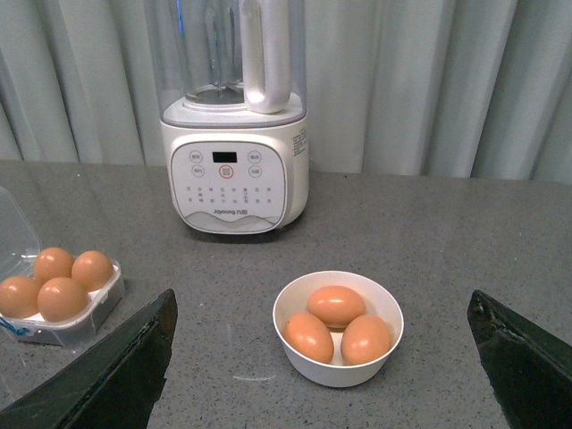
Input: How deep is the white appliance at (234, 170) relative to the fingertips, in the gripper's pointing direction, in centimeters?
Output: Around 33.7cm to go.
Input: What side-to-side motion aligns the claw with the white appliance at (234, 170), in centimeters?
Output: I'd say 7.3cm to the left.
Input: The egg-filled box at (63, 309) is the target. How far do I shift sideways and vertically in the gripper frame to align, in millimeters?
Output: Move 224mm to the left and 176mm down.
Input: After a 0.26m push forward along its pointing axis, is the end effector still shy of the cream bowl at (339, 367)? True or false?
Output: false
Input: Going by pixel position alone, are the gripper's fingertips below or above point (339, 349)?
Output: The gripper's fingertips appear above point (339, 349) in the image.
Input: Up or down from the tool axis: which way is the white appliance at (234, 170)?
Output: Shift down.
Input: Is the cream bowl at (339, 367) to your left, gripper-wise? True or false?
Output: false
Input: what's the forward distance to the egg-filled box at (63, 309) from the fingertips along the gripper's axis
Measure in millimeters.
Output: 174mm in the pointing direction.
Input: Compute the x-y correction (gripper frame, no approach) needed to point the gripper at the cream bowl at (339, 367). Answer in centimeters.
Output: Go 3.4cm to the right and 17.6cm down.
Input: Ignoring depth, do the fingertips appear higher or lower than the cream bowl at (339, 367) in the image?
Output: In the image, the fingertips appear higher than the cream bowl at (339, 367).
